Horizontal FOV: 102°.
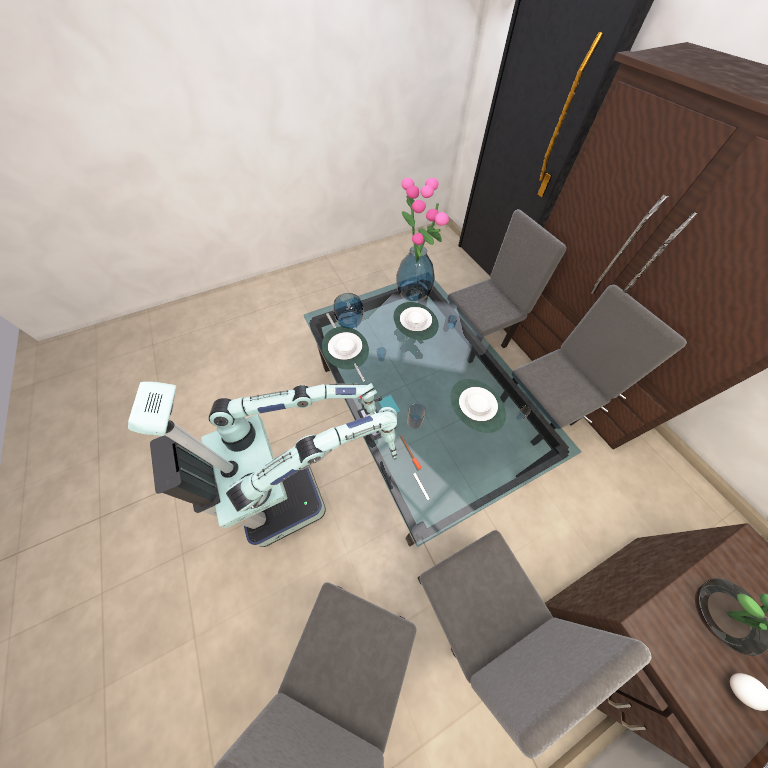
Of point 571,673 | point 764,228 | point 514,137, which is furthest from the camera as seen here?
point 514,137

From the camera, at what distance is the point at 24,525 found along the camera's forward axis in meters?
2.414

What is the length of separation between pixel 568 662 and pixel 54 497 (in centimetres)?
364.9

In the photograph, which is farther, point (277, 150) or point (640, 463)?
point (277, 150)

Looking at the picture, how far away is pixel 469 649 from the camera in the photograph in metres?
1.642

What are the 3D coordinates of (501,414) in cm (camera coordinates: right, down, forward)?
(79.1, 20.5, 208.9)

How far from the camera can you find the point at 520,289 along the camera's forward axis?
281.1cm

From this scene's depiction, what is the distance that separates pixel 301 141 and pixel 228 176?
2.571 feet

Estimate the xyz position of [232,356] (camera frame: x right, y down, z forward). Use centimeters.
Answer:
(-159.2, -28.9, 326.2)

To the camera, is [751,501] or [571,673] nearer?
[571,673]

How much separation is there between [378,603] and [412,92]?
458.3 centimetres

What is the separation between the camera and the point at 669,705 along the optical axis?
1353 millimetres

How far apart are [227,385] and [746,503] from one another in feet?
14.945

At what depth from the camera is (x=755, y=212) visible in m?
1.469

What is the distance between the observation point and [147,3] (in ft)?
6.720

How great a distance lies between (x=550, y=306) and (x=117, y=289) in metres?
4.364

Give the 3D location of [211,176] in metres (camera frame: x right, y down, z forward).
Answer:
(-1.622, -1.951, 2.919)

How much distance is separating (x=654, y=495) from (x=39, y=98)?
17.905 feet

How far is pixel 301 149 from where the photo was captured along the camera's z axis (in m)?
3.076

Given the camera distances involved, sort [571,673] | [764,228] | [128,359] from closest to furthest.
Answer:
[571,673] < [764,228] < [128,359]

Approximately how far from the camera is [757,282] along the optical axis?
5.086ft

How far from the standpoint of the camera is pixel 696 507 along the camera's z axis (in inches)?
98.80
